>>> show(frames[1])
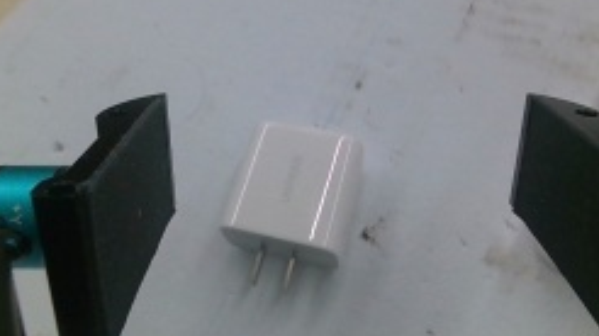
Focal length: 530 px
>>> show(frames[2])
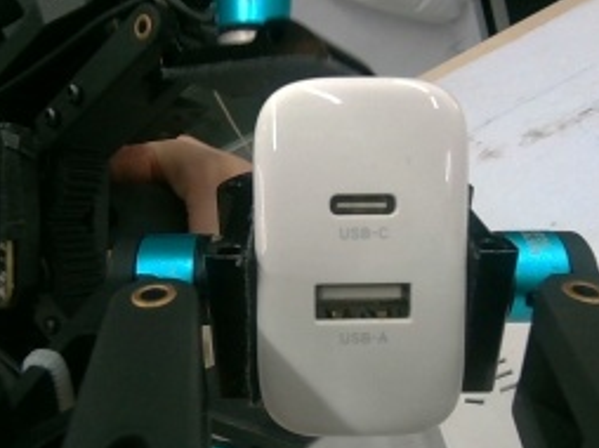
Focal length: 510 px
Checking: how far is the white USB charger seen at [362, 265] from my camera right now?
The white USB charger seen at [362, 265] sits about 3.4 inches away.
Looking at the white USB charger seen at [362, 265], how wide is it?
That'd be about 1.4 inches.
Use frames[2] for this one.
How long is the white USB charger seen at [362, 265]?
Probably 2.4 inches.
